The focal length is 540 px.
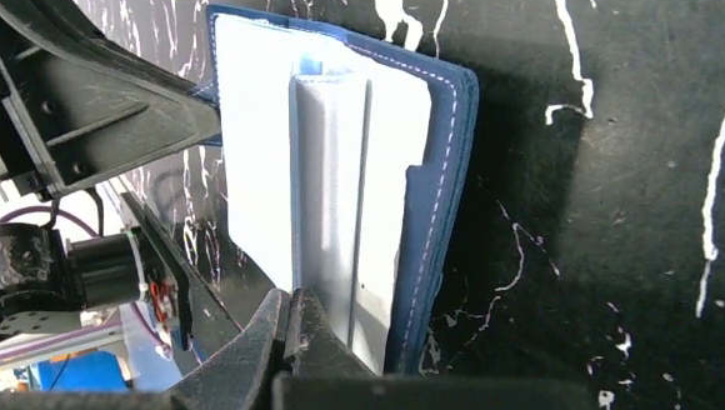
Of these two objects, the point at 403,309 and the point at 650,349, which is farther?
the point at 403,309

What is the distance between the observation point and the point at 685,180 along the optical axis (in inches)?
3.62

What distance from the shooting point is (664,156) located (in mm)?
94

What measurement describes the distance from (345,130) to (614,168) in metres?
0.072

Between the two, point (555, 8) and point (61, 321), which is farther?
point (61, 321)

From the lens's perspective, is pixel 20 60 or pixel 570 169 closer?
pixel 570 169

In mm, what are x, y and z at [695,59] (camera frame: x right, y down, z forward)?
(51, -22, 88)

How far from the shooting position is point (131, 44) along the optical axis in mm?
396

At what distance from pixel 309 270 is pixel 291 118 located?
5.1 centimetres

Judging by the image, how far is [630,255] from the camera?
0.102 m

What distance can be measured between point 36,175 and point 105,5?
10.83 inches

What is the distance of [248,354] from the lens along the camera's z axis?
0.092 m

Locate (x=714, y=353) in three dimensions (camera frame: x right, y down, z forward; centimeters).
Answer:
(5.8, 2.4, 9.2)

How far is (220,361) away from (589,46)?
8.6cm

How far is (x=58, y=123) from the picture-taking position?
23.3cm

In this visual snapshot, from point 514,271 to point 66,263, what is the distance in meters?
0.408

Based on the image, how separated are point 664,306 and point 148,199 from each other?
42.3 centimetres

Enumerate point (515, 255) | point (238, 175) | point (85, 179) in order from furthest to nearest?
point (85, 179) → point (238, 175) → point (515, 255)

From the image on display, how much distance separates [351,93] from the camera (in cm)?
14.7

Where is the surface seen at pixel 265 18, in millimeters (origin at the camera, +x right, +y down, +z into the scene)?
(-35, -66, 193)

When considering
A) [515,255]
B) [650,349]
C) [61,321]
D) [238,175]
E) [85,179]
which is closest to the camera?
[650,349]

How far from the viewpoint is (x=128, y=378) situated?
790 millimetres

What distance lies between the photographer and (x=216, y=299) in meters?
0.329
